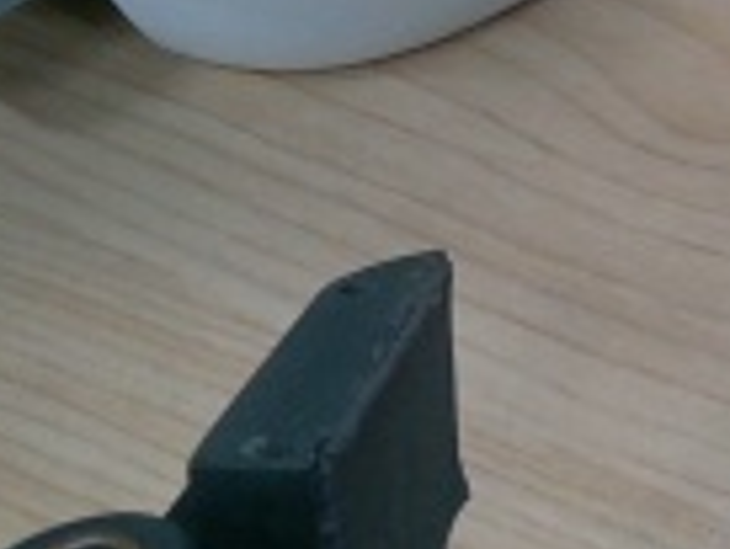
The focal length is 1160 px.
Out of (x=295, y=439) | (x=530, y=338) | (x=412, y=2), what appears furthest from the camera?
(x=412, y=2)

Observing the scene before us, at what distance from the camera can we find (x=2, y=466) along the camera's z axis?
0.159 m

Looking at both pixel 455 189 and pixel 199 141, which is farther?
pixel 199 141

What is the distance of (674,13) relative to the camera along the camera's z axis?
16.6cm

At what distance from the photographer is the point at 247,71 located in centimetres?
18.8

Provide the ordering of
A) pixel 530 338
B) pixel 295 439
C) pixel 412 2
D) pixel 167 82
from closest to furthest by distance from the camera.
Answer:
pixel 295 439 → pixel 530 338 → pixel 412 2 → pixel 167 82

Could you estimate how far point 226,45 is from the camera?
6.94 inches

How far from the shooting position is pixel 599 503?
0.127m

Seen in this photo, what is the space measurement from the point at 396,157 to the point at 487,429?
0.047m

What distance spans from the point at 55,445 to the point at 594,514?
0.070m

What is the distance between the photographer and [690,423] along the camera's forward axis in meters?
0.128

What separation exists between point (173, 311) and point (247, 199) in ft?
0.064

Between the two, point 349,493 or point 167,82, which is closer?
point 349,493

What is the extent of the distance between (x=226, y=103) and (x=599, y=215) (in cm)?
6.5

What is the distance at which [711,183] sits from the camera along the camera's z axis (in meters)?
0.146

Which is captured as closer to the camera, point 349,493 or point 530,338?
point 349,493

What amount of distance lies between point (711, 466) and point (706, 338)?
17 mm

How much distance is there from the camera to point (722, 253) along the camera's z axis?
5.50 inches

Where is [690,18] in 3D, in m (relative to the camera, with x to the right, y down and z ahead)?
(0.047, -0.038, 0.164)

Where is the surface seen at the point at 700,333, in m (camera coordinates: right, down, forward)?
(0.040, 0.007, 0.134)

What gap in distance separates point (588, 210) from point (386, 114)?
3.7 centimetres

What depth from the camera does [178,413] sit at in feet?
0.506

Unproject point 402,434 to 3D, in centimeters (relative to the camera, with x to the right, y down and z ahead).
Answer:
(0.3, 1.2, 8.6)
